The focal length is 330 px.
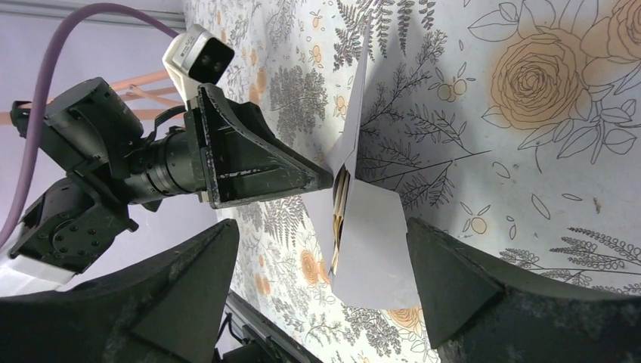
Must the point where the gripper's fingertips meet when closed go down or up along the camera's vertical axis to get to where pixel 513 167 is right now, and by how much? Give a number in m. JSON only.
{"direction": "up", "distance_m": 0.027}

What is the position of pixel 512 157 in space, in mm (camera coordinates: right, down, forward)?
(92, -13, 158)

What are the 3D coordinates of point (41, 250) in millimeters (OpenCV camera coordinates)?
(-246, 57, 281)

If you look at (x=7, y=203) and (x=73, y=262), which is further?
(x=7, y=203)

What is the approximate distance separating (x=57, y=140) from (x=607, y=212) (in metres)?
0.357

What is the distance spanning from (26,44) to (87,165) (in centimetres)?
63.5

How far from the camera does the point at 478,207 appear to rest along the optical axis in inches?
6.97

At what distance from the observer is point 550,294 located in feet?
0.205

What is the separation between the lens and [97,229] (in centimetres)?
29.0

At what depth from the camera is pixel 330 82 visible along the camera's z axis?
0.282 m

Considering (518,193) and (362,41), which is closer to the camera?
(518,193)

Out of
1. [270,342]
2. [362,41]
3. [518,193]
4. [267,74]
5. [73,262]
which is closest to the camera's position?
[518,193]

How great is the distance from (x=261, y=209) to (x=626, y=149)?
42.6 centimetres

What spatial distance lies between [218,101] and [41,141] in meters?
0.143

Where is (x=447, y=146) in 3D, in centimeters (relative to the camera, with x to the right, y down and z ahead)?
(7.1, -2.3, 18.9)

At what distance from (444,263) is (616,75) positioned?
98mm

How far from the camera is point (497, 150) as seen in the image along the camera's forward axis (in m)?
0.164

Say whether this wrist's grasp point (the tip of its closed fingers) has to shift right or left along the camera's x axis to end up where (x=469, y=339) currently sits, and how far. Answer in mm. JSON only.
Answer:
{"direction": "right", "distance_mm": 40}

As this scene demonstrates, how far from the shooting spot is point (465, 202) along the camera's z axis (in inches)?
7.24

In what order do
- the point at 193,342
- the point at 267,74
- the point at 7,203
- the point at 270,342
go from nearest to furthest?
the point at 193,342, the point at 267,74, the point at 270,342, the point at 7,203

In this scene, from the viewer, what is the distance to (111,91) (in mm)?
268

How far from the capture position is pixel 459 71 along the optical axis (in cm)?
17.5

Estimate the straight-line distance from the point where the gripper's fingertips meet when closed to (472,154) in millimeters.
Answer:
92

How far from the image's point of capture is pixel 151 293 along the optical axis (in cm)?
7.6

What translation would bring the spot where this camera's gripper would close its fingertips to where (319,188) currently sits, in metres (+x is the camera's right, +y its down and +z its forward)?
(-0.003, -0.016, 0.108)

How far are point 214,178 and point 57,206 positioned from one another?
153mm
